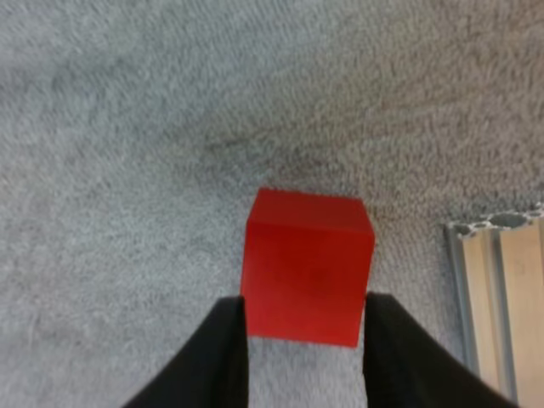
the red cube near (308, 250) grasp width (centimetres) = 3.9
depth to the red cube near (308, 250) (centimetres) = 16.1
